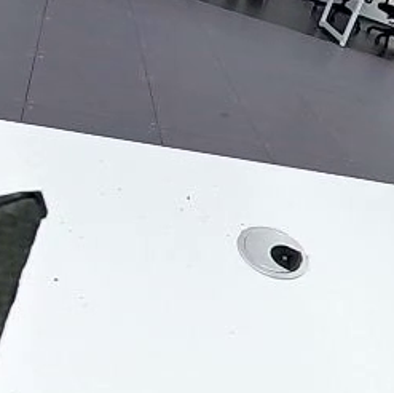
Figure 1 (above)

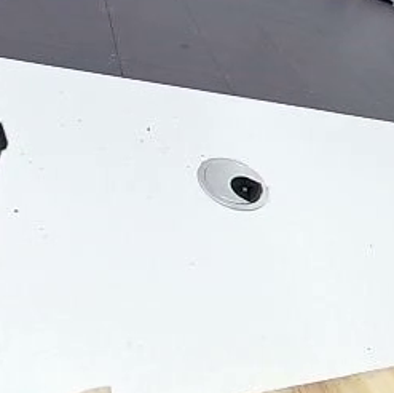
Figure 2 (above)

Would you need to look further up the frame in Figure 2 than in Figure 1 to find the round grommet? yes
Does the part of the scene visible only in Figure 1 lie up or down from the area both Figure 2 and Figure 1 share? up
